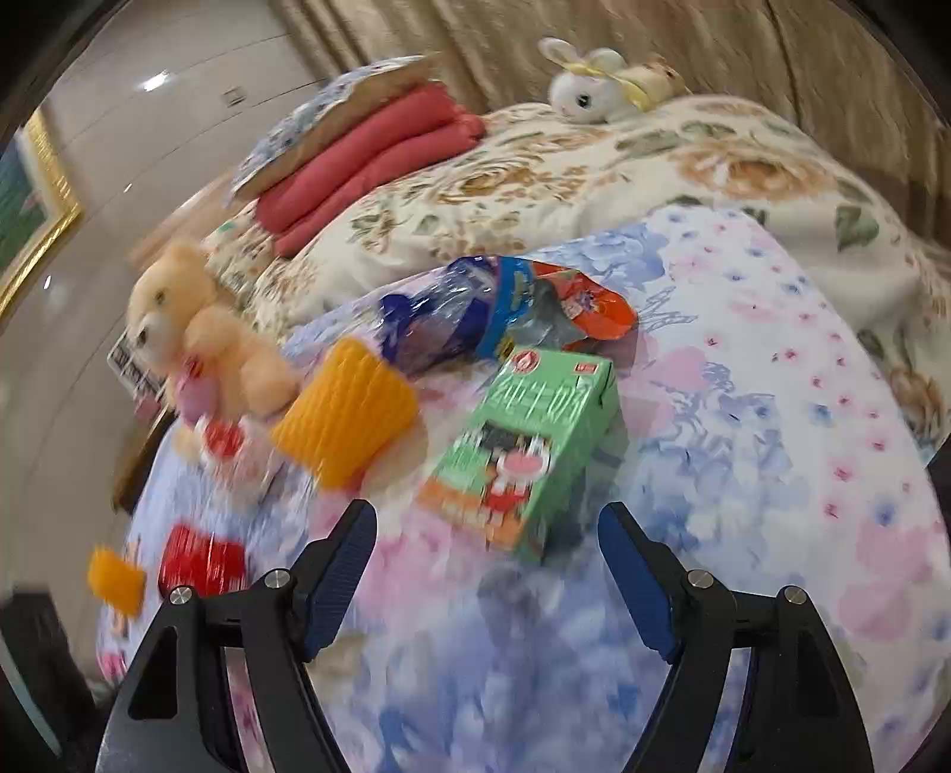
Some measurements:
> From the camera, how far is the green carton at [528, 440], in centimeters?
~13.3 centimeters.
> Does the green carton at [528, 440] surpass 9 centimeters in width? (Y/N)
N.
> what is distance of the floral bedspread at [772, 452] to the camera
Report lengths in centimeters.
~11.2 centimeters.
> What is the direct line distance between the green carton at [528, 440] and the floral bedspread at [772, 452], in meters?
~0.102 meters.
